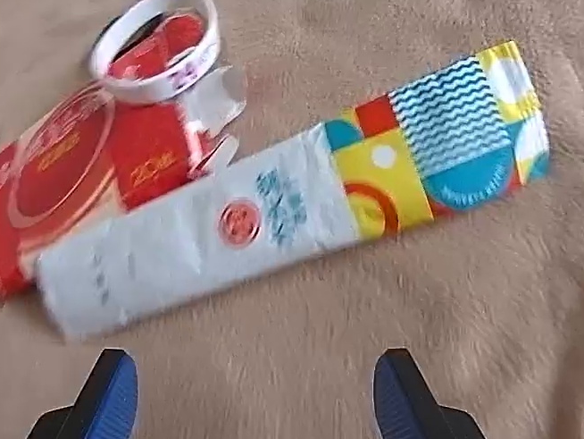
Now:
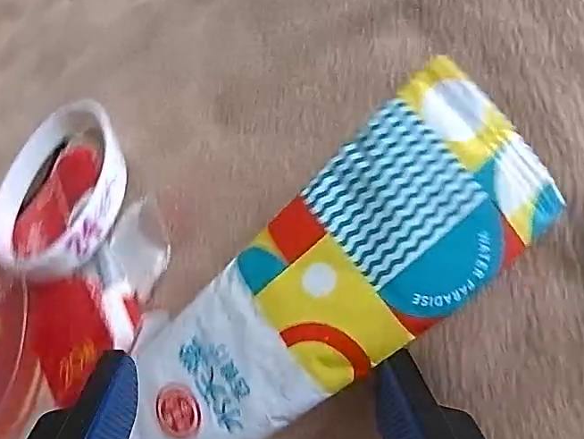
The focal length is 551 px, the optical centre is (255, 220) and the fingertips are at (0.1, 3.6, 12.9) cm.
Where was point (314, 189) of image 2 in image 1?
[398, 95]
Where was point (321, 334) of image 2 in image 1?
[372, 193]
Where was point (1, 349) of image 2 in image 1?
[70, 158]
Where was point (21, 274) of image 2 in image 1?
[112, 97]
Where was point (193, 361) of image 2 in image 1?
[266, 187]
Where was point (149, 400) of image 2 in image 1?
[217, 210]
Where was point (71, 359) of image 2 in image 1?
[146, 166]
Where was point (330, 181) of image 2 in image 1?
[411, 93]
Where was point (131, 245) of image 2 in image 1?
[212, 96]
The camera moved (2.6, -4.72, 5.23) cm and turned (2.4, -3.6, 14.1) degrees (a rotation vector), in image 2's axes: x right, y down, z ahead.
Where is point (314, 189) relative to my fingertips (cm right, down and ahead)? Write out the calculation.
Match in image 1: (398, 95)
Lens distortion: too large to triangulate
Estimated depth ≈ 11.2 cm
Right of the camera = (x - centre x) · depth / focal length = (314 - 255) · 11.2 / 551 = 1.2 cm
Down from the camera = (y - centre y) · depth / focal length = (189 - 220) · 11.2 / 551 = -0.6 cm
Offset = (right, down, depth) - fingertips = (1.2, -0.6, 11.2) - (0.1, 3.6, 12.9) = (1.1, -4.2, -1.7) cm
Between the fingers? no
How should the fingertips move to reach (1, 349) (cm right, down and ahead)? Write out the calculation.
Match in image 1: (70, 158)
Lens distortion: too large to triangulate
Estimated depth ≈ 18.9 cm
Right of the camera ≈ -9.6 cm
Down from the camera ≈ 4.9 cm
Offset = (right, down, depth) - fingertips = (-9.6, 4.9, 18.9) - (0.1, 3.6, 12.9) = (-9.7, 1.3, 6.0) cm
Between the fingers? no
